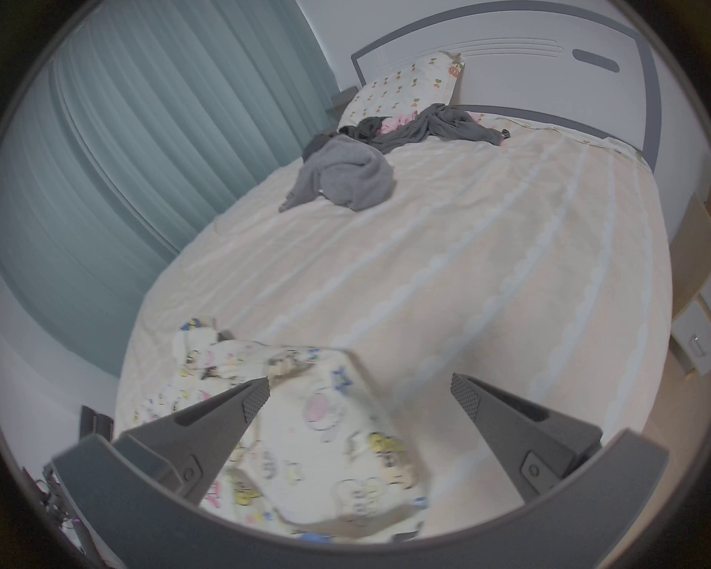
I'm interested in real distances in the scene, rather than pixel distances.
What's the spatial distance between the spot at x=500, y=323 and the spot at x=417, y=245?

5.2 inches.

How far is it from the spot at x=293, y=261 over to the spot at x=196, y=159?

50.6 inches.

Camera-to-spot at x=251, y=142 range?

39.2 inches.

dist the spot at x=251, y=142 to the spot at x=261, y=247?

45.5 inches.

